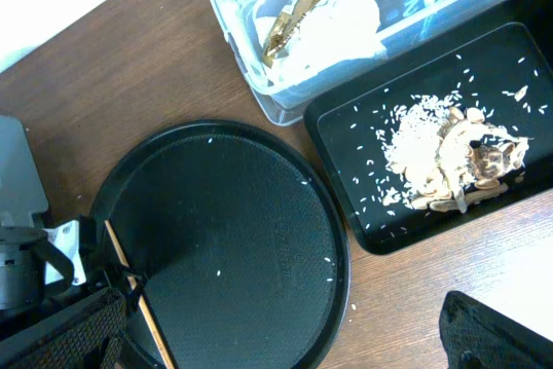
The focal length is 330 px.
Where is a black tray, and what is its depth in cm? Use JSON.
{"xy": [522, 30], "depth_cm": 36.3}
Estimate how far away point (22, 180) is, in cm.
48.5
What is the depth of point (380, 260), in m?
0.385
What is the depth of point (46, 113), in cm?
51.8
